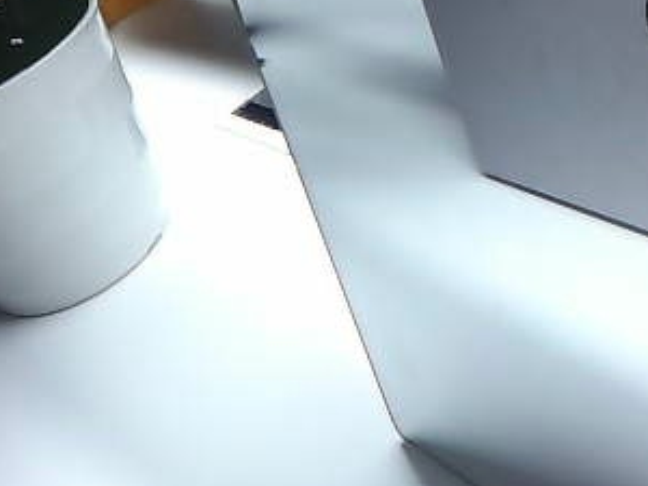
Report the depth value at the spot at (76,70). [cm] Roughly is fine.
about 48 cm
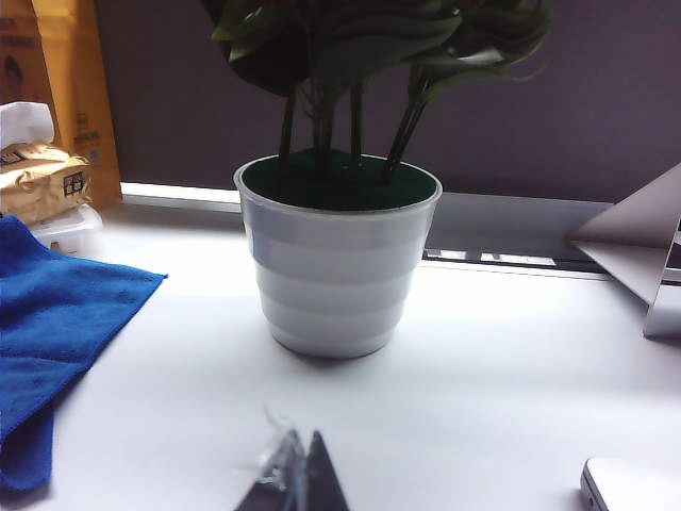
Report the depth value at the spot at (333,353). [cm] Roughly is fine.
about 38 cm
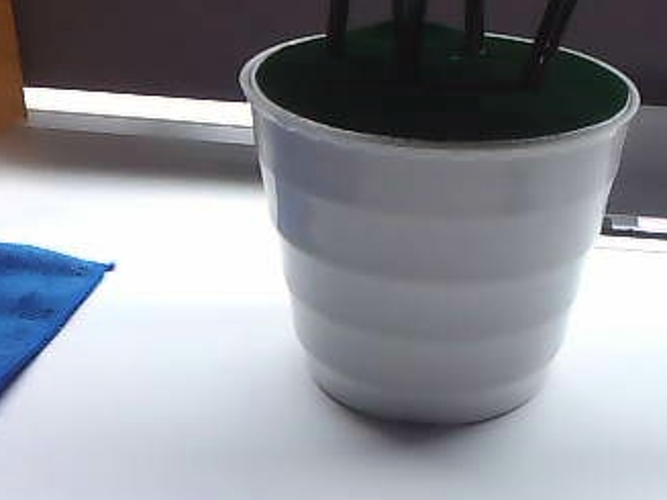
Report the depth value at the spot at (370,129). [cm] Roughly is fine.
about 38 cm
